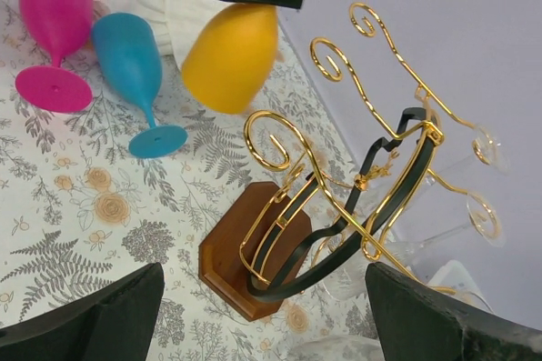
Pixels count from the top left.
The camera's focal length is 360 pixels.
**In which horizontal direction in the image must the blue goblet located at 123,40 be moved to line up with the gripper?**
right

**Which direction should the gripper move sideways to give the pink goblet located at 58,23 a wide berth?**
right

